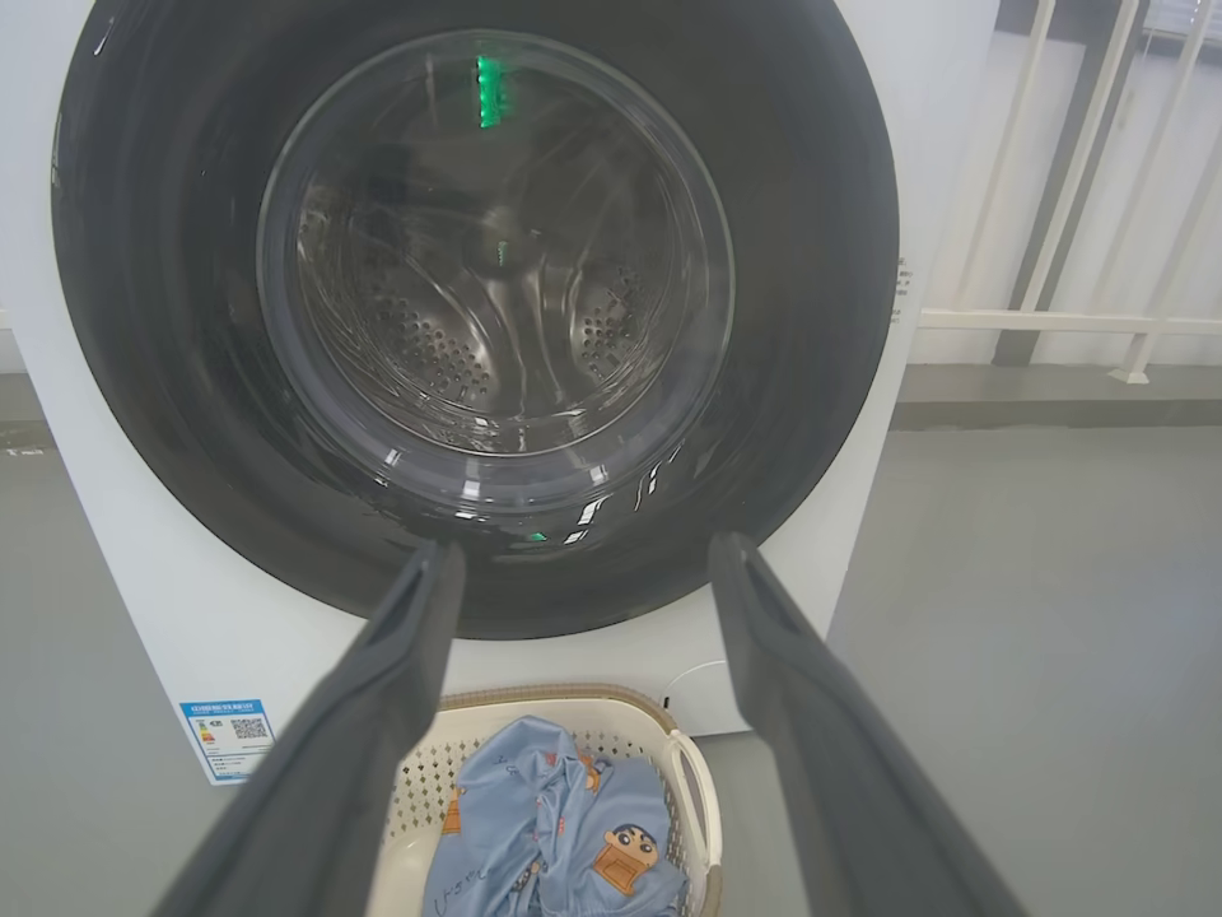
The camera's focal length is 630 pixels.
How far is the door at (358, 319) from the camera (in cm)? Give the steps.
True size ≈ 45.6 cm
Opposite edges: (73, 319), (889, 319)
Size in pixels = 889 − 73 = 816 px
Depth = focal length × true size / size in pixels = 630 × 45.6 / 816 = 35.2 cm
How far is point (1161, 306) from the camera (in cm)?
131.2
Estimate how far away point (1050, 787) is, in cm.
59.2
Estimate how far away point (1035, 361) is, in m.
1.519
